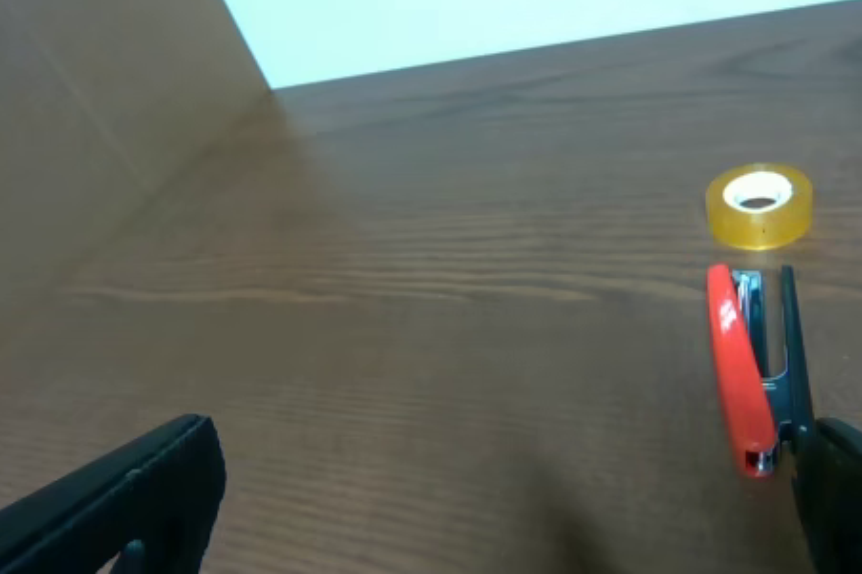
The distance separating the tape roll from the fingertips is 0.290 m.
